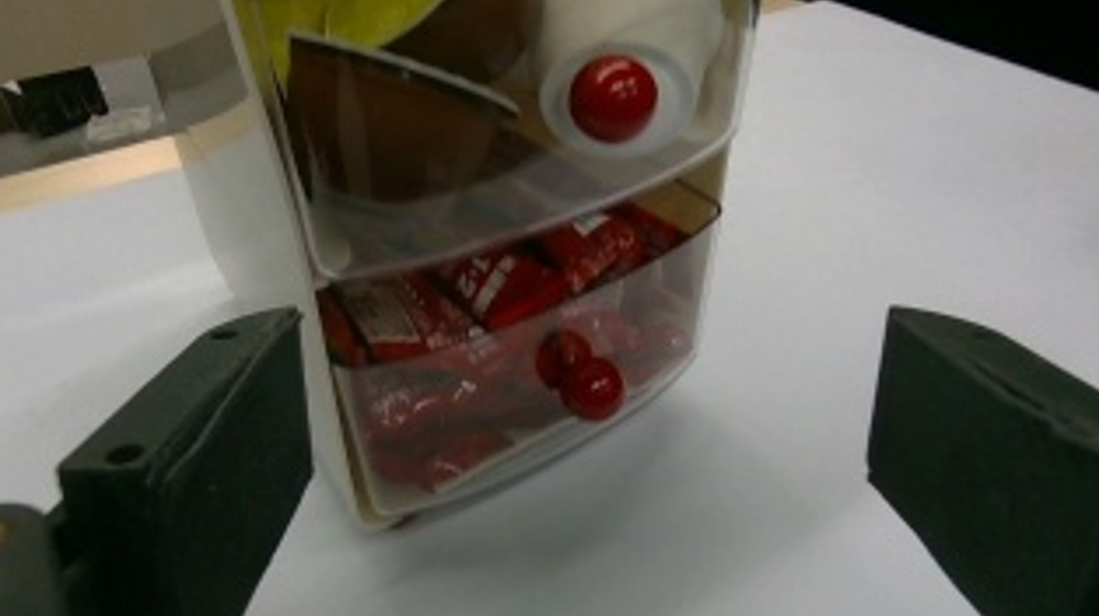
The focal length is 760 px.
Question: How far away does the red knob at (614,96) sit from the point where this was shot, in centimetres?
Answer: 14.3 cm.

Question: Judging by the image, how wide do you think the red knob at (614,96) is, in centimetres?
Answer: 1.7 cm.

